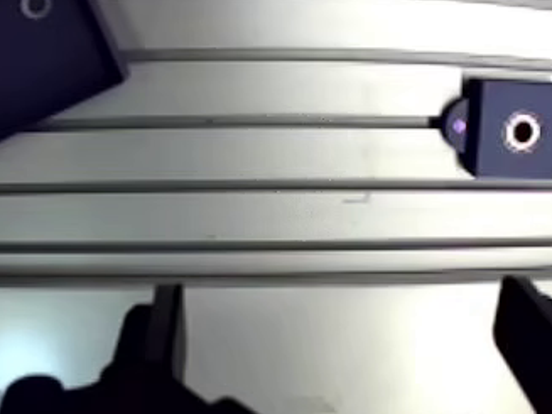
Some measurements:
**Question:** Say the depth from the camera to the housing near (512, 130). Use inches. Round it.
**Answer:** 18 inches

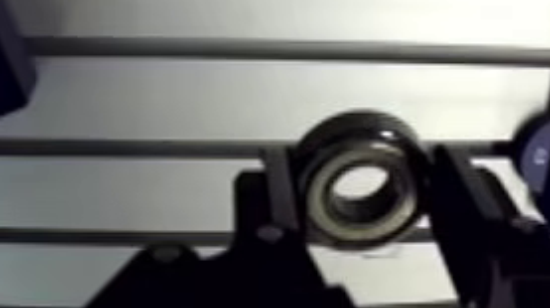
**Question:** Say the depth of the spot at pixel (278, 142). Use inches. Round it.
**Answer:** 14 inches

